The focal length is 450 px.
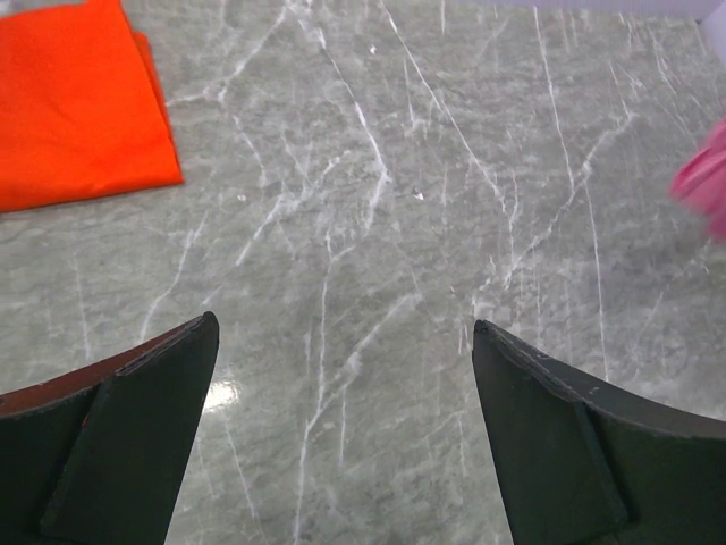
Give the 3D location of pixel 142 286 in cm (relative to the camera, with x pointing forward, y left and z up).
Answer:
(35.8, 17.8, -0.9)

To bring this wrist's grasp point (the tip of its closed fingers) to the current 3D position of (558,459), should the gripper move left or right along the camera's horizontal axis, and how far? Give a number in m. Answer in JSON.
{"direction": "right", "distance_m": 0.044}

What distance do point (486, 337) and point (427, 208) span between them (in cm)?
33.2

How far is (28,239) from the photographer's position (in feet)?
1.145

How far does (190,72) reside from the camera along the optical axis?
44.5 centimetres

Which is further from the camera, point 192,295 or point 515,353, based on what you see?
point 192,295

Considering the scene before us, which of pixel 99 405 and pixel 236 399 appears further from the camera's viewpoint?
pixel 236 399

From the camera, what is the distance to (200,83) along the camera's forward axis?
0.443 meters

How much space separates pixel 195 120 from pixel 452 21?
0.364 metres

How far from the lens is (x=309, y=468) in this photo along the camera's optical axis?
13.37 inches

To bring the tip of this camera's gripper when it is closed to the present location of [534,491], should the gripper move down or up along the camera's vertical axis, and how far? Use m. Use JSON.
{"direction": "down", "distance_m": 0.029}

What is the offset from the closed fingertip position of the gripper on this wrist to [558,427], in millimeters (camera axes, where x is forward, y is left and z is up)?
(-65, -44, -11)

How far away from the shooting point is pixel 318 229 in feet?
1.365

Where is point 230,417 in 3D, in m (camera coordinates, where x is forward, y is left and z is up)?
(0.339, 0.100, -0.109)

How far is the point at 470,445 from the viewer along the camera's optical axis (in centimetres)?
37.7

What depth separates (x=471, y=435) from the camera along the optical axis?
0.380m

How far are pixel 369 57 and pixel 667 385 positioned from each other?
0.480 meters

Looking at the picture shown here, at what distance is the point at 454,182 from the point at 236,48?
273 millimetres

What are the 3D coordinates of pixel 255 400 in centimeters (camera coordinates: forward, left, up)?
(34.8, 8.3, -9.8)

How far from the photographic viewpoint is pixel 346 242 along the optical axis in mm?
418

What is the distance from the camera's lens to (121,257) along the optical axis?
362 mm

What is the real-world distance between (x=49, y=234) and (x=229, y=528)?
0.268 m

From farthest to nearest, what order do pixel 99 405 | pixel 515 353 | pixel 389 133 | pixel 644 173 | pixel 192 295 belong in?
pixel 644 173
pixel 389 133
pixel 192 295
pixel 515 353
pixel 99 405

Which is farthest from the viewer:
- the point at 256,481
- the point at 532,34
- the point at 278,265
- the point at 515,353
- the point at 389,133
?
the point at 532,34

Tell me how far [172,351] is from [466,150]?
448mm

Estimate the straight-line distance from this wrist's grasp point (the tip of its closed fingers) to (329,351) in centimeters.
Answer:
23.3

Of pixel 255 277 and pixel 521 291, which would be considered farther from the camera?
pixel 521 291
